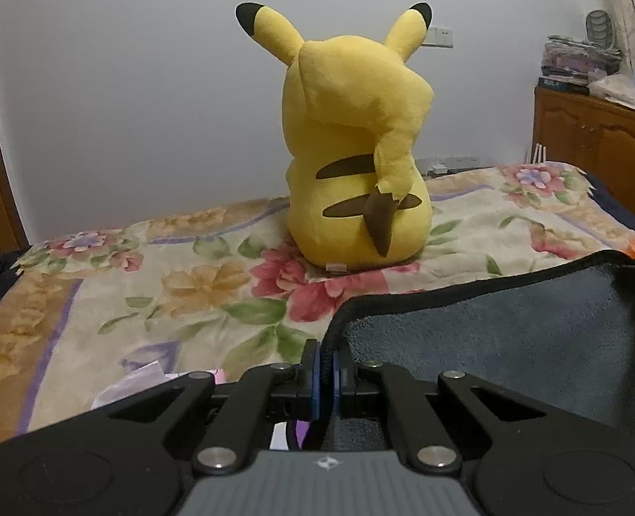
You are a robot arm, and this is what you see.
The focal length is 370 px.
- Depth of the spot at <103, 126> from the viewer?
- ~125.8 cm
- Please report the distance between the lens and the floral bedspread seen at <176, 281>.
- ~57.9 cm
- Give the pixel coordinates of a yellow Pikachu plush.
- <356, 156>
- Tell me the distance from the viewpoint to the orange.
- no orange visible
